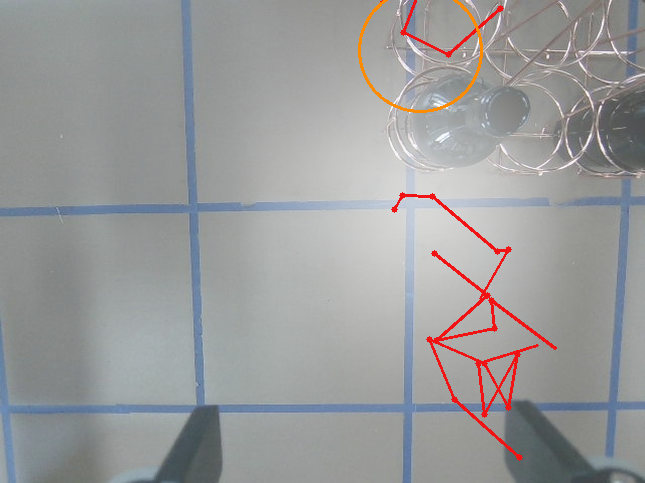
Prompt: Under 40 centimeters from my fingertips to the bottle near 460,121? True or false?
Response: true

